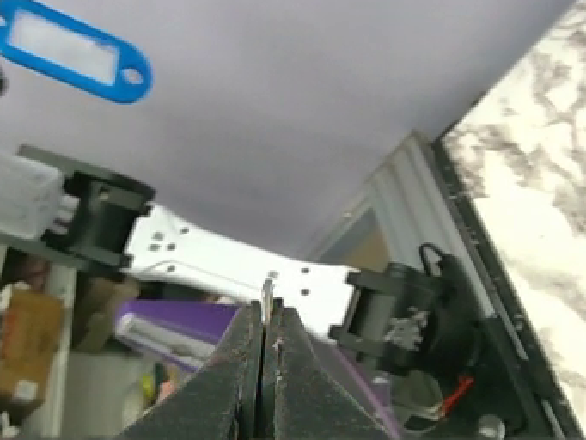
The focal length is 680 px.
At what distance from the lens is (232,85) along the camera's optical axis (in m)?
0.742

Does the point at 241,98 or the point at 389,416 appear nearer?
the point at 389,416

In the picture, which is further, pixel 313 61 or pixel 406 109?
pixel 406 109

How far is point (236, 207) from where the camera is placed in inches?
33.99

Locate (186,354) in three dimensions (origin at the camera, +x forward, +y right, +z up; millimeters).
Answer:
(876, -138, -176)

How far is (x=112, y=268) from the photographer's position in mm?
569

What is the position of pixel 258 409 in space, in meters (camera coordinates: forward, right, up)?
(0.089, -0.005, -0.025)

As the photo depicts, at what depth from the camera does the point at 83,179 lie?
58.3cm

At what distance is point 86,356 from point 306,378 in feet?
10.212

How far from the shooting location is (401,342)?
553 millimetres

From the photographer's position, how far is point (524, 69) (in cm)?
70.7

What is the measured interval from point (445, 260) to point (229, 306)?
0.352 metres

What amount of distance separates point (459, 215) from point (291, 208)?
240 mm

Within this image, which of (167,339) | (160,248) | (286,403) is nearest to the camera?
(286,403)

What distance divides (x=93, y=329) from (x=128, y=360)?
0.252 metres

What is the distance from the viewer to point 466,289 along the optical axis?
660 mm

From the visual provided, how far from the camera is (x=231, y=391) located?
0.094 meters

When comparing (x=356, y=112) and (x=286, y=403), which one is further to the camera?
(x=356, y=112)

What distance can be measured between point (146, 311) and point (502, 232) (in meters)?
0.448

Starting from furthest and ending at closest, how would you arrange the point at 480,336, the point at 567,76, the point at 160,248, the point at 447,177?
1. the point at 447,177
2. the point at 567,76
3. the point at 480,336
4. the point at 160,248

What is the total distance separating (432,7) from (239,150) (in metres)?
0.269

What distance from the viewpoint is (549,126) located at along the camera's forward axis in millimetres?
652

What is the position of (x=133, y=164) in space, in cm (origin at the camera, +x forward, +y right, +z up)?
(79.2, -18.7, 6.5)
